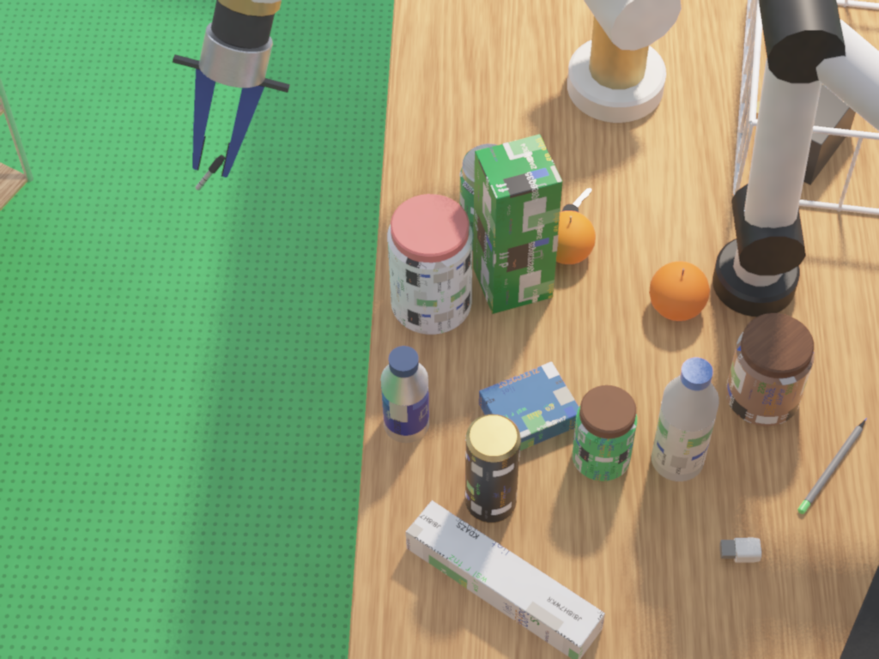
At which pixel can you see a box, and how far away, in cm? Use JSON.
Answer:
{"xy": [516, 222], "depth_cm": 171.1}

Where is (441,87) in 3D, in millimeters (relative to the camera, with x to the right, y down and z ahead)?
(3, -296, 2027)

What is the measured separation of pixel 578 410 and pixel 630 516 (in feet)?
0.41

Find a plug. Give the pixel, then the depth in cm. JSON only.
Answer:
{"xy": [741, 549], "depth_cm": 165.3}

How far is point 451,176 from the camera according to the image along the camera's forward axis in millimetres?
1948

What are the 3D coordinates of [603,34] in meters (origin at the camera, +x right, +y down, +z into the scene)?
(0.190, -0.341, 1.914)

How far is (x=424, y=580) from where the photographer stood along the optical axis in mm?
1655

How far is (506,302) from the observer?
1825 mm

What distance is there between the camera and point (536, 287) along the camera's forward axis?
1.82 m

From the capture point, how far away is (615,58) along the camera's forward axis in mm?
1933

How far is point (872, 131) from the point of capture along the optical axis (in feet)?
6.50

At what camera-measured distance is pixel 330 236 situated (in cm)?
280.9

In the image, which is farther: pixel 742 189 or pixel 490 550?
pixel 742 189

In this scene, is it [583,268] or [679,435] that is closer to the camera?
[679,435]

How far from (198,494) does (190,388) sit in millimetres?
195

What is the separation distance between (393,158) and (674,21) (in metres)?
0.36

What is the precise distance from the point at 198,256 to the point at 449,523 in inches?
49.26

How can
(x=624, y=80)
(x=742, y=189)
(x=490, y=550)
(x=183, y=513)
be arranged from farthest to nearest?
(x=183, y=513) > (x=624, y=80) > (x=742, y=189) > (x=490, y=550)

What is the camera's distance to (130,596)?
2.44 meters
